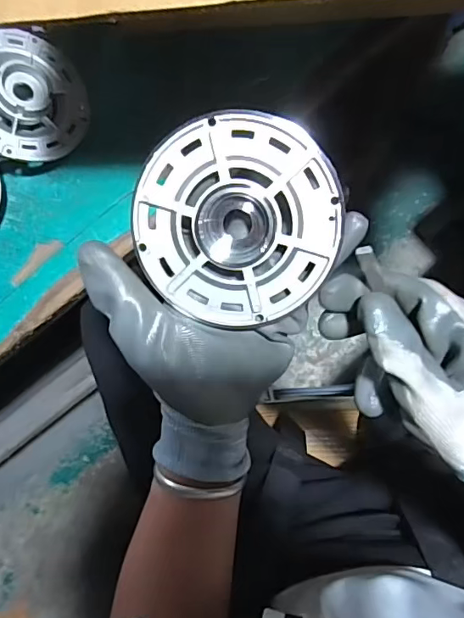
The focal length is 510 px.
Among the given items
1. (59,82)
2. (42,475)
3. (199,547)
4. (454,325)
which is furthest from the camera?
(42,475)

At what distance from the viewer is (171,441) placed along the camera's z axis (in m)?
0.307

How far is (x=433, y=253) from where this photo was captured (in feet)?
3.661

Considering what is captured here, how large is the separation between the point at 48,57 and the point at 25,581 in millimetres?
1132

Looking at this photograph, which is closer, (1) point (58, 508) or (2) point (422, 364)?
(2) point (422, 364)

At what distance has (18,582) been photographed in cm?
115.5

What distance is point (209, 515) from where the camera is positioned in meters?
0.311

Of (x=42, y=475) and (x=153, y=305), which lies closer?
(x=153, y=305)

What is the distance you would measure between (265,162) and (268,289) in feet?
0.219

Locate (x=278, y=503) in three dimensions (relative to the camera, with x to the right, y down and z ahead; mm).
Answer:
(42, 172, 445)

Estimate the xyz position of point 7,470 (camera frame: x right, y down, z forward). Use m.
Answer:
(-0.510, 0.367, 1.166)

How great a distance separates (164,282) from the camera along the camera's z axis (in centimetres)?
27.9

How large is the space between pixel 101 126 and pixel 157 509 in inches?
13.13

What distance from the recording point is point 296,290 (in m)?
0.276

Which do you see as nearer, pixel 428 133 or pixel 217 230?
pixel 217 230

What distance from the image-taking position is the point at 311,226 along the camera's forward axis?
0.876 feet

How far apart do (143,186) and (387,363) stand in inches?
6.01

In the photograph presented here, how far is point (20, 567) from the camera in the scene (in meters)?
1.149

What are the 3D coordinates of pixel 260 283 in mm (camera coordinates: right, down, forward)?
(16, -14, 275)

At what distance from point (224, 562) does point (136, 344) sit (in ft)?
0.531

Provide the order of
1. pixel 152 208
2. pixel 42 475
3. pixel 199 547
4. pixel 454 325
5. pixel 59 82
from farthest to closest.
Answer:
pixel 42 475 > pixel 59 82 > pixel 199 547 > pixel 152 208 > pixel 454 325

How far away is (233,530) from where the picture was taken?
0.332 meters

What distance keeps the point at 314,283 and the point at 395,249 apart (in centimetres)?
91.1
